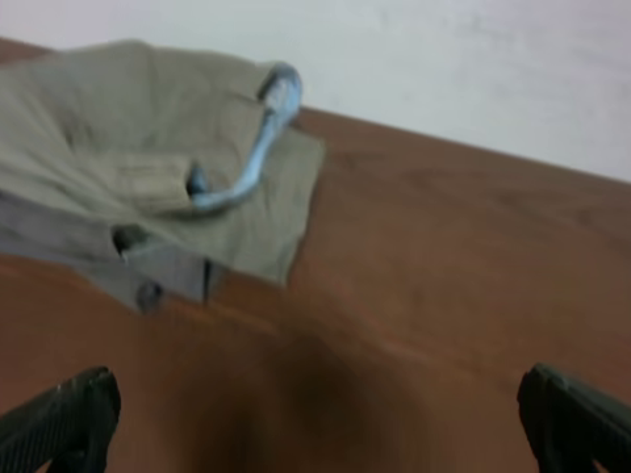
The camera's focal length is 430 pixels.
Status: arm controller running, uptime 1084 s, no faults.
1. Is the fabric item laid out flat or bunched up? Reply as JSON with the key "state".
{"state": "bunched up"}
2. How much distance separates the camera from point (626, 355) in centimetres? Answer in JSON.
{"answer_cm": 36.4}
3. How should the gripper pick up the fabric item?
Pinch a raised fold and lift gently
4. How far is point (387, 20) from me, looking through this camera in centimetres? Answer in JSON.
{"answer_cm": 49.1}
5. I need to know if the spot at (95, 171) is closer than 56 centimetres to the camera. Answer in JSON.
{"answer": true}
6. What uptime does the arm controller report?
The arm controller reports an uptime of 1084 s.
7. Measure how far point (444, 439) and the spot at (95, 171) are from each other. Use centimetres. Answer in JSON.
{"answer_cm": 30.4}
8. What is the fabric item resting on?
A brown wooden surface
